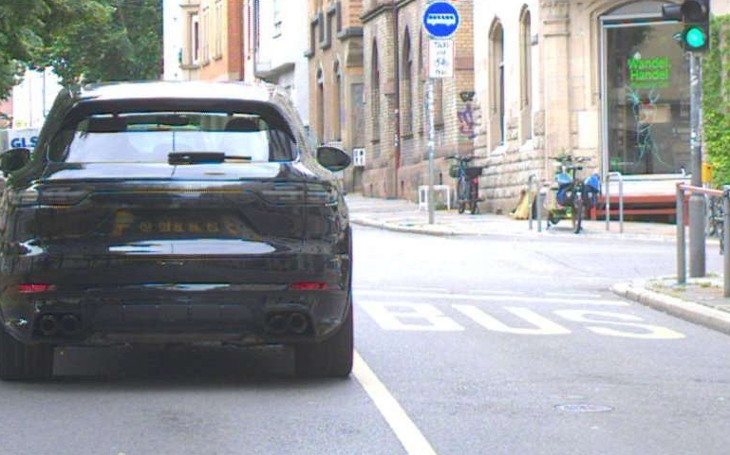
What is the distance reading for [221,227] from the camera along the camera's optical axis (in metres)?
16.8

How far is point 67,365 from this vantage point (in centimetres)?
1735

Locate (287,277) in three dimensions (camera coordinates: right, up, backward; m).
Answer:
(-0.40, -0.26, -16.77)

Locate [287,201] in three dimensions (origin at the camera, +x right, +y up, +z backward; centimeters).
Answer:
(-40, 13, -1682)

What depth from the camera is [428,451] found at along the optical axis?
561 inches

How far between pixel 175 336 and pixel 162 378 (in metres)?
1.52

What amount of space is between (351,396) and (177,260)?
1200 mm

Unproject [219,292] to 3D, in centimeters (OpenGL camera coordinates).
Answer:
(-75, -33, -1670)

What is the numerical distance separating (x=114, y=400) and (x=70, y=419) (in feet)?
3.73

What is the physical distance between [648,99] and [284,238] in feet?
124

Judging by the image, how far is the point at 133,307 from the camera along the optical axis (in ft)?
54.8

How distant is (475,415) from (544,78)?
135 feet

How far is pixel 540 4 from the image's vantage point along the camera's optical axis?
187 ft

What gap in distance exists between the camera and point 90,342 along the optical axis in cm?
1700

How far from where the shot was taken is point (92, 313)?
1689 centimetres

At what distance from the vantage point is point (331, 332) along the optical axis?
1701 cm

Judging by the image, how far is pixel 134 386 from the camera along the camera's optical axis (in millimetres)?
17724
